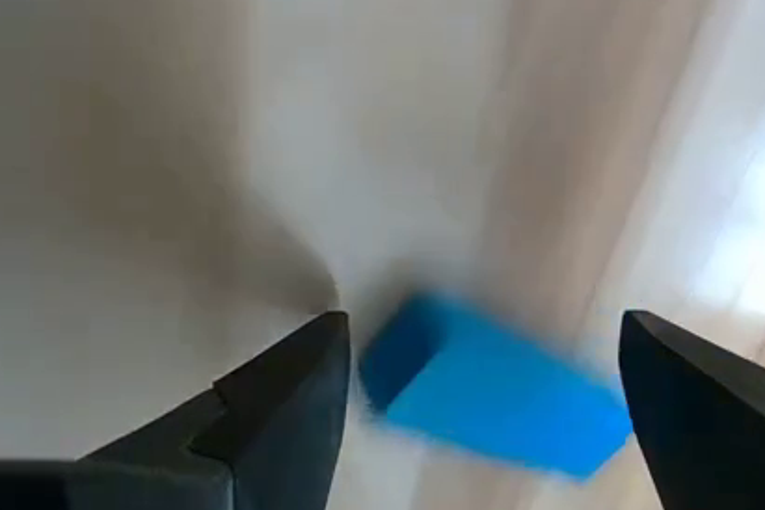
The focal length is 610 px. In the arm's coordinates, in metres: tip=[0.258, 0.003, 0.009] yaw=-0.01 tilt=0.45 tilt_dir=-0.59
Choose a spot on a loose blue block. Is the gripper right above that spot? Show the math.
Loose blue block: pixel (490, 389)
Spot straight below the gripper: (465, 313)
Gap right in the image ≈ 0.004 m
Gap up in the image ≈ -0.019 m
Image right, in the arm's axes = (cos(yaw), sin(yaw)) = (cos(-0.01), sin(-0.01)) = (1.000, -0.010)
Image up, in the arm's axes = (-sin(yaw), cos(yaw)) = (0.010, 1.000)
Move = gap right × image right + gap up × image up = 0.004 × (1.000, -0.010) + (-0.019) × (0.010, 1.000) = (0.004, -0.019) m
New position = tip + move = (0.258, 0.003) + (0.004, -0.019) = (0.262, -0.016) m
Length of the move = √(0.004² + (-0.019)²) = 0.019 m
Lined up (within 0.02 m)? 0.019 < 0.02, so yes
